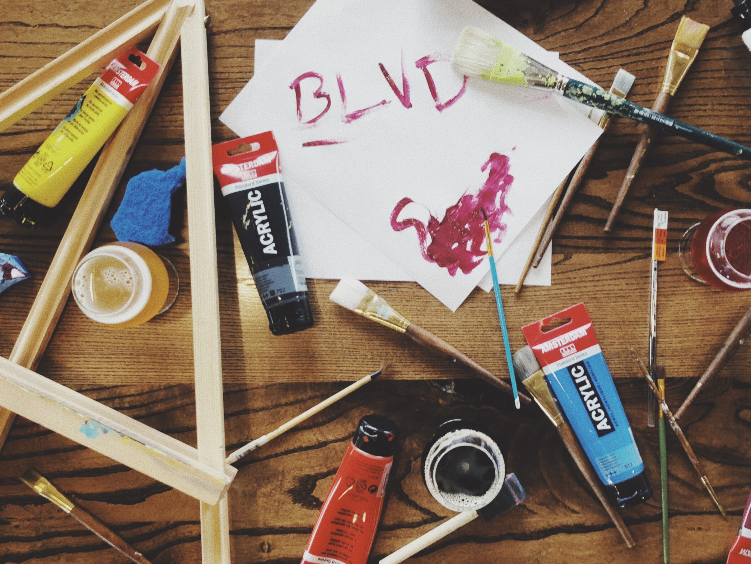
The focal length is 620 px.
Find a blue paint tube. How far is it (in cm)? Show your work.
Pixel: (591, 400)
Edge pixels: (552, 316), (635, 503)
Size in pixels = √((635 - 552)² + (503 - 316)²) = 205 px
Real size ≈ 16.6 cm
Depth = focal length × real size / size in pixels = 620 × 16.6 / 205 = 50.2 cm
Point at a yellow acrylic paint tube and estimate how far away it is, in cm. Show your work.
Pixel: (78, 138)
Edge pixels: (12, 217), (144, 55)
Size in pixels = √((144 - 12)² + (217 - 55)²) = 209 px
Real size ≈ 16.0 cm
Depth = focal length × real size / size in pixels = 620 × 16.0 / 209 = 47.5 cm
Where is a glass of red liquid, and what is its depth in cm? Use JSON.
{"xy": [732, 250], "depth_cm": 47.3}
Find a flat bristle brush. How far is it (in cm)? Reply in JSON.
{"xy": [543, 77], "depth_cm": 48.9}
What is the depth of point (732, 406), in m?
0.515
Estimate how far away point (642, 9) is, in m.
0.508
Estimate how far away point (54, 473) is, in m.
0.508
